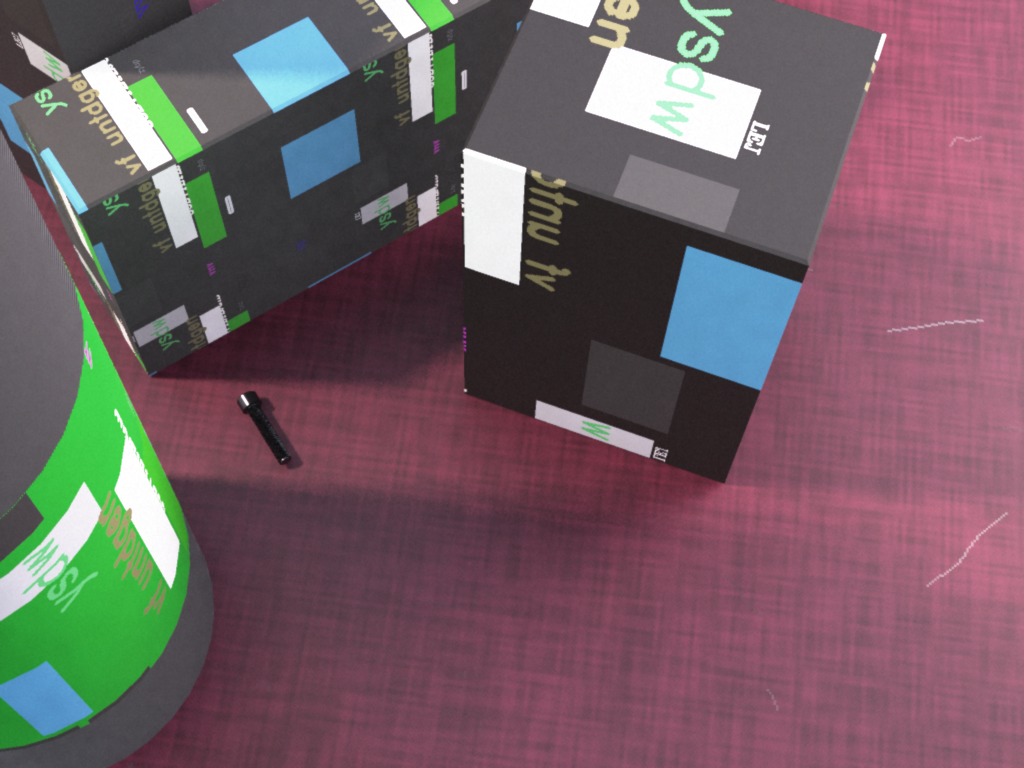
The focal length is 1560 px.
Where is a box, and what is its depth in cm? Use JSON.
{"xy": [651, 212], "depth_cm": 33.2}
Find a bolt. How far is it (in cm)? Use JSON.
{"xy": [263, 425], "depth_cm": 43.9}
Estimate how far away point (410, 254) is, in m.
0.47
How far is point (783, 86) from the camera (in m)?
0.35
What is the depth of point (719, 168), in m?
0.34
